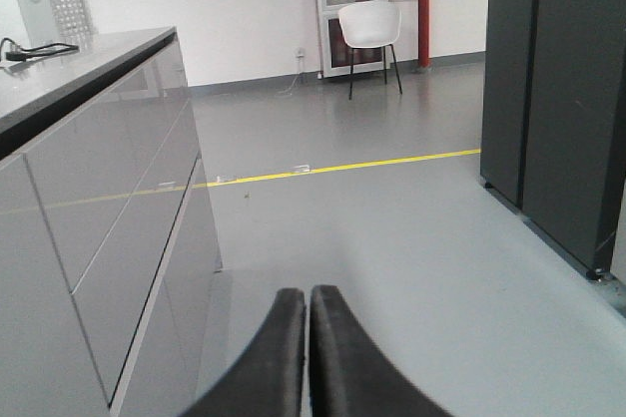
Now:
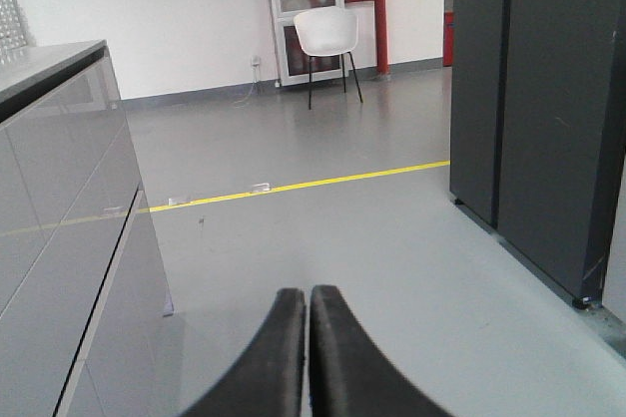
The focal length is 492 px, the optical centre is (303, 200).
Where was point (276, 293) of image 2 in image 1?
[312, 258]
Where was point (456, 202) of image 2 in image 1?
[486, 185]
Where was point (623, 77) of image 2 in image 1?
out of view
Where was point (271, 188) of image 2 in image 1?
[311, 169]
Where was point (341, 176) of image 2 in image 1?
[378, 160]
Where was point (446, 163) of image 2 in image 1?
[479, 149]
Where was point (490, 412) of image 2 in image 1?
[499, 359]
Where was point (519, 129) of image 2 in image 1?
[544, 113]
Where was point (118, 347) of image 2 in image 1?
[183, 278]
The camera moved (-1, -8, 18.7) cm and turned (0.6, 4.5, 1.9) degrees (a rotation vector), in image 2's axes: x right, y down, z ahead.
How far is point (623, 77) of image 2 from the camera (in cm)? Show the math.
In image 1: out of view, so can't triangulate
Depth ~ 117.9 cm
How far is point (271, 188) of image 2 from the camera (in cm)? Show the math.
In image 1: (311, 169)
Lens distortion: small
With the camera's turn undone = (311, 169) rotated by (-0.6, -4.5, -1.9) degrees = (271, 175)
Parallax in y = 175 - 188 = -13 px
Pixels from centre = 175 - 200 = -25 px
Depth = (focal length * move down - pixels from centre * move ahead) / parallax = (492 * (-8) - (-25) * 18.7) / (-13) = (-3936 - (-467.5)) / (-13) = -3468.5 / (-13) = 266.8 cm
